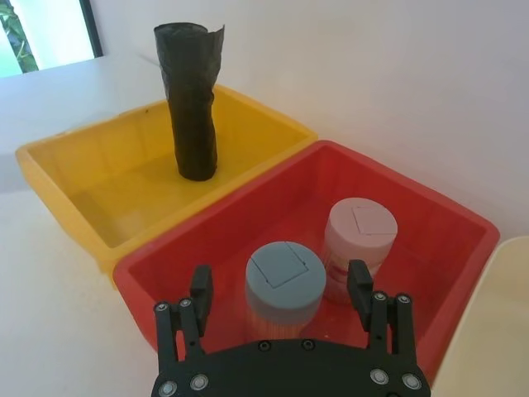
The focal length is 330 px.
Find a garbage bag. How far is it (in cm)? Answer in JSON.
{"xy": [190, 50], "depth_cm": 28.3}
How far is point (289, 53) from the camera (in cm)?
42.8
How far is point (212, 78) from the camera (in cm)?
31.2
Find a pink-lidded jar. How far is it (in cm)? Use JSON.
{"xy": [360, 231], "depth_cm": 23.2}
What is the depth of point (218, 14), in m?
0.47
